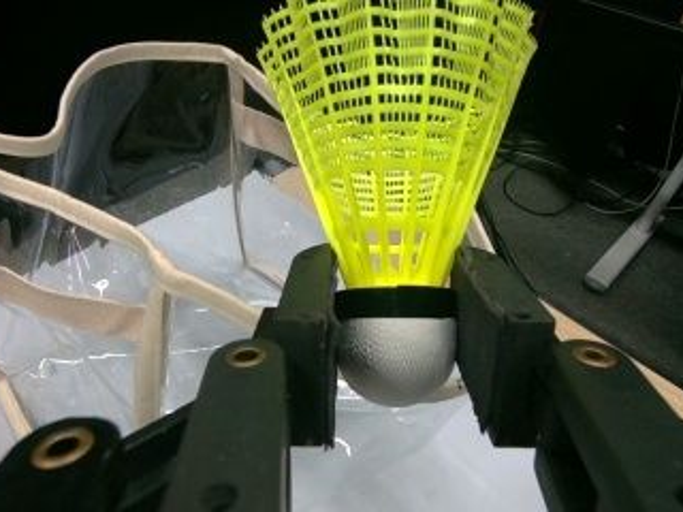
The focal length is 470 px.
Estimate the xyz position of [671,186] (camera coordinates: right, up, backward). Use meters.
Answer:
(0.986, 0.207, -1.347)

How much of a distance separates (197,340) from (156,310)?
0.728ft

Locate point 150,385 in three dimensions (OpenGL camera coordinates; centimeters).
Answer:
(-7.7, -5.2, -19.0)

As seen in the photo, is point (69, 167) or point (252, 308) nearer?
point (252, 308)

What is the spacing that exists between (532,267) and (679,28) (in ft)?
2.461

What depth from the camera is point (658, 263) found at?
1401 millimetres

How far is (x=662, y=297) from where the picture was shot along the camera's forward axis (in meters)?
1.304

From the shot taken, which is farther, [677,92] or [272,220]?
[677,92]

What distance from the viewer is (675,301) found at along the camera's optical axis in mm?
1297

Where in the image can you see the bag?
(65, 265)

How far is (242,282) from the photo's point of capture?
43.8 cm

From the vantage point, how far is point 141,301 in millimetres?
415

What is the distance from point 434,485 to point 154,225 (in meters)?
0.360

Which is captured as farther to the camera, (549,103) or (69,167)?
(549,103)

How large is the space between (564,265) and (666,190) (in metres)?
0.381

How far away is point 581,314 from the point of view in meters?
1.254

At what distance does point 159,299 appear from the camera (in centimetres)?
17.6

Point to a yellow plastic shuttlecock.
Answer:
[395, 150]

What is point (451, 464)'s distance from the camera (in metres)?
0.327
